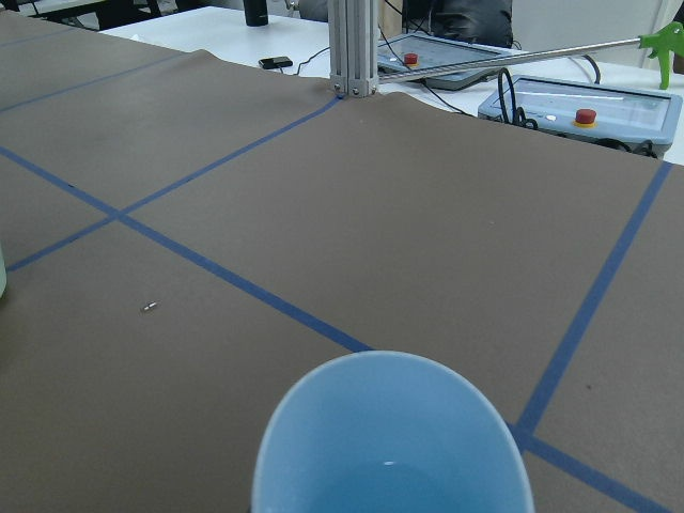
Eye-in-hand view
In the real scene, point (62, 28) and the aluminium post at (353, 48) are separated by 828 mm, point to point.
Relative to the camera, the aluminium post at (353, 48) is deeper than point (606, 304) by 301 mm.
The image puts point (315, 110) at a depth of 663 mm.
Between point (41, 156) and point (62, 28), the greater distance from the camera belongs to point (62, 28).
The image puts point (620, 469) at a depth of 258 mm.
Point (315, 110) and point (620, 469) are 540 mm apart.
